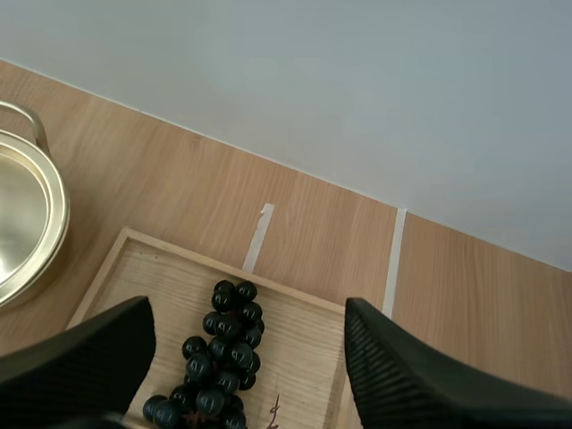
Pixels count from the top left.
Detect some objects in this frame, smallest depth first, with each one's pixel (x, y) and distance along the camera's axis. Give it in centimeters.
dark grape bunch: [206, 398]; 26.4 cm
gold metal pot: [35, 204]; 28.9 cm
wooden tray: [300, 350]; 34.8 cm

